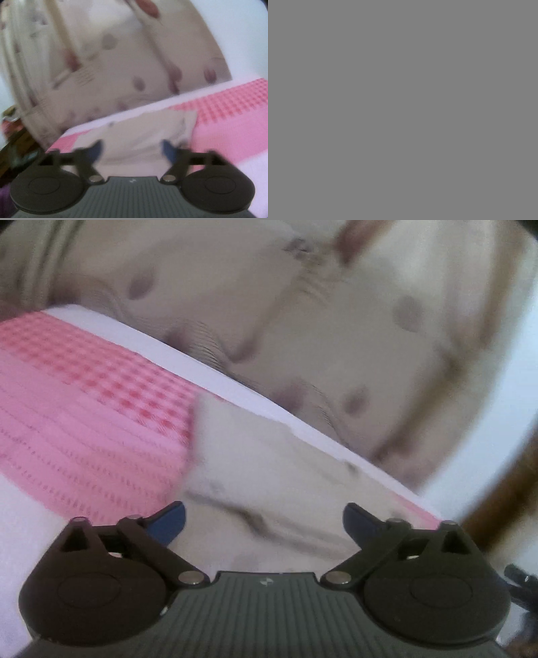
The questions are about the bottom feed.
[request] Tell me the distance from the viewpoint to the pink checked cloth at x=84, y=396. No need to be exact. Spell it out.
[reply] twenty-one centimetres
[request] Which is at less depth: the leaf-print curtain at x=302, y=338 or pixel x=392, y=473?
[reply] the leaf-print curtain at x=302, y=338
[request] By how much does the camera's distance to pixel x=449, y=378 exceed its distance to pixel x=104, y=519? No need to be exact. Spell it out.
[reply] thirty-five centimetres
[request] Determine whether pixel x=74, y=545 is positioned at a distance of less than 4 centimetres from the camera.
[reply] no
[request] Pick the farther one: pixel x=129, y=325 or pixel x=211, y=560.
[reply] pixel x=129, y=325
